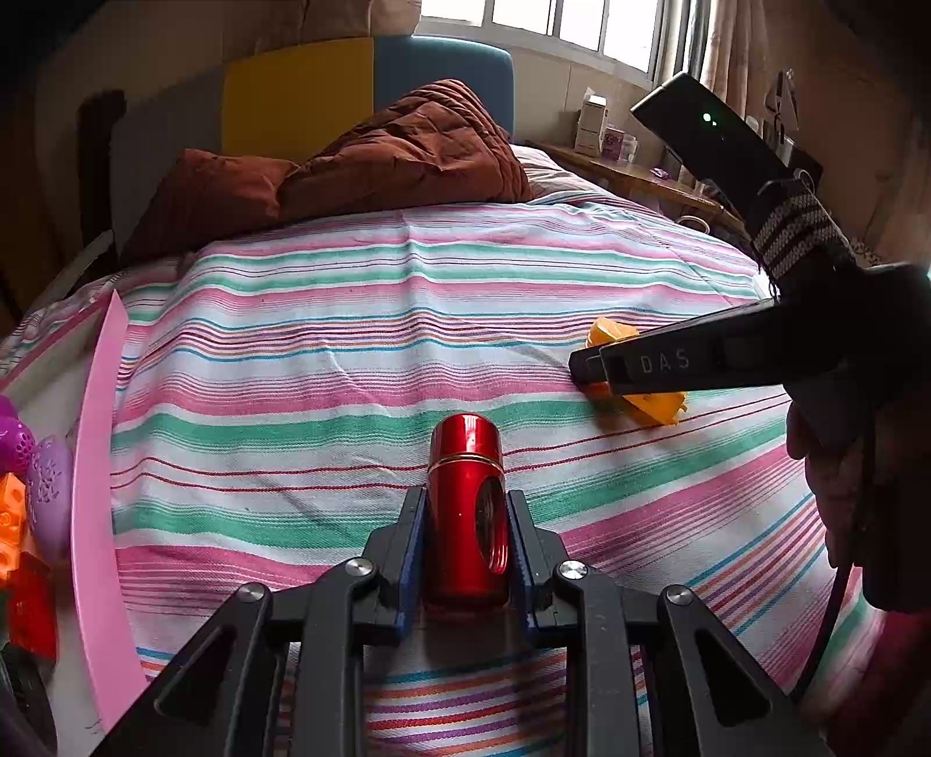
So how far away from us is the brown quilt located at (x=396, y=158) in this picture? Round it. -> Roughly 30 cm
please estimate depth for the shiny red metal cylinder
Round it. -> Roughly 10 cm
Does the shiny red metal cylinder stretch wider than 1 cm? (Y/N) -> Y
